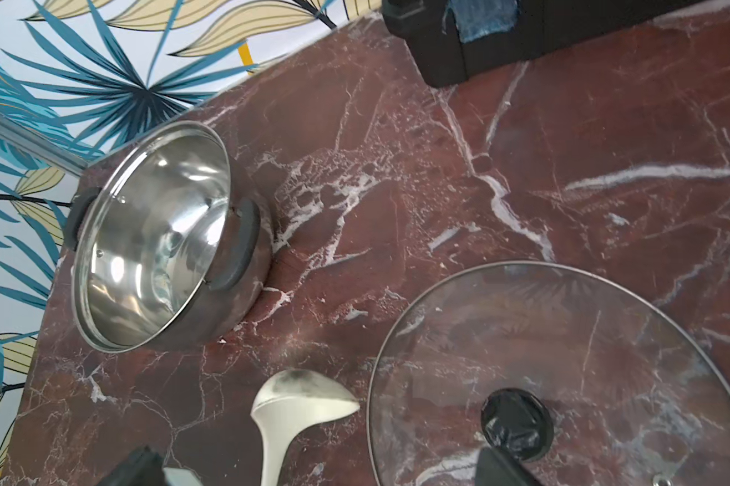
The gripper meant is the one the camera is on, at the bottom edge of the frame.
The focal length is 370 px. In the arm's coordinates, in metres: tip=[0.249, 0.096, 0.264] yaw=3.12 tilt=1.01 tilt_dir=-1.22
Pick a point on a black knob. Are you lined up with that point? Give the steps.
Black knob: pixel (517, 422)
Going straight down, the gripper lands at: (478, 454)
Error right in the picture ≈ 0.036 m
Error up in the picture ≈ 0.019 m
Picture right, in the arm's axes = (cos(yaw), sin(yaw)) = (cos(3.12), sin(3.12)) = (-1.000, 0.022)
Picture up, in the arm's axes = (-sin(yaw), cos(yaw)) = (-0.022, -1.000)
Move = error right × picture right + error up × picture up = 0.036 × (-1.000, 0.022) + 0.019 × (-0.022, -1.000) = (-0.036, -0.018) m
Goal = tip + move = (0.249, 0.096) + (-0.036, -0.018) = (0.213, 0.078) m
Distance to move = √((-0.036)² + (-0.018)²) = 0.040 m
Lined up (within 0.02 m)? 0.040 ≥ 0.02, so no
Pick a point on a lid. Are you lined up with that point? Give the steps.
Lid: pixel (528, 358)
Going straight down, the gripper lands at: (478, 454)
Error right in the picture ≈ 0.050 m
Error up in the picture ≈ 0.065 m
Picture right, in the arm's axes = (cos(yaw), sin(yaw)) = (cos(3.12), sin(3.12)) = (-1.000, 0.022)
Picture up, in the arm's axes = (-sin(yaw), cos(yaw)) = (-0.022, -1.000)
Move = error right × picture right + error up × picture up = 0.050 × (-1.000, 0.022) + 0.065 × (-0.022, -1.000) = (-0.051, -0.064) m
Goal = tip + move = (0.249, 0.096) + (-0.051, -0.064) = (0.198, 0.032) m
Distance to move = √((-0.051)² + (-0.064)²) = 0.082 m
Lined up (within 0.02 m)? 0.082 ≥ 0.02, so no
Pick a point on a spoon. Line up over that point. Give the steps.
Spoon: pixel (299, 399)
Going straight down, the gripper lands at: (478, 454)
Error right in the picture ≈ -0.106 m
Error up in the picture ≈ 0.034 m
Picture right, in the arm's axes = (cos(yaw), sin(yaw)) = (cos(3.12), sin(3.12)) = (-1.000, 0.022)
Picture up, in the arm's axes = (-sin(yaw), cos(yaw)) = (-0.022, -1.000)
Move = error right × picture right + error up × picture up = -0.106 × (-1.000, 0.022) + 0.034 × (-0.022, -1.000) = (0.105, -0.036) m
Goal = tip + move = (0.249, 0.096) + (0.105, -0.036) = (0.354, 0.060) m
Distance to move = √(0.105² + (-0.036)²) = 0.111 m
Lined up before moving (within 0.02 m)? 0.111 ≥ 0.02, so no
